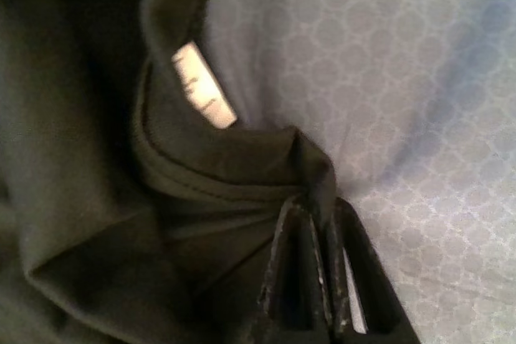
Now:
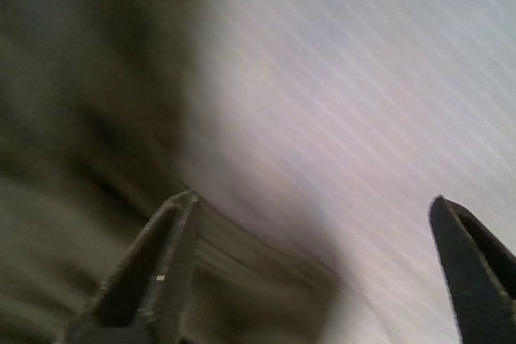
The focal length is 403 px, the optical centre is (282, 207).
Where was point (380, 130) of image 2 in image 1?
[504, 210]
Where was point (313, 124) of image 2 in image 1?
[400, 198]
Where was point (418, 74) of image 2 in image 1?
out of view
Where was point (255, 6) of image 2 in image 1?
[323, 5]
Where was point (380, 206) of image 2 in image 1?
[484, 312]
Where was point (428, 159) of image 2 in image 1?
out of view
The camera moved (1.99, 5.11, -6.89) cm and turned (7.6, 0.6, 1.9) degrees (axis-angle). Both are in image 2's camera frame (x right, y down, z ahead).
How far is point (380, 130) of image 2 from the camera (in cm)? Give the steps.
In image 1: (504, 210)
Lens distortion: small
Corrected for the turn = (504, 210) rotated by (-7.6, -0.6, -1.9) degrees = (501, 256)
Parallax in y = 256 - 130 = 126 px
Pixels from centre = 256 - 207 = 49 px
Depth = (focal length * move down - pixels from centre * move ahead) / parallax = (403 * 5.11 - 49 * (-6.89)) / 126 = (2059.33 - (-337.61)) / 126 = 2396.94 / 126 = 19.0 cm
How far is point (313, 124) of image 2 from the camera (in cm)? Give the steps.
In image 1: (400, 198)
Lens distortion: small
Corrected for the turn = (400, 198) rotated by (-7.6, -0.6, -1.9) degrees = (397, 248)
Parallax in y = 248 - 124 = 124 px
Pixels from centre = 248 - 207 = 41 px
Depth = (focal length * move down - pixels from centre * move ahead) / parallax = (403 * 5.11 - 41 * (-6.89)) / 124 = (2059.33 - (-282.49)) / 124 = 2341.82 / 124 = 18.9 cm
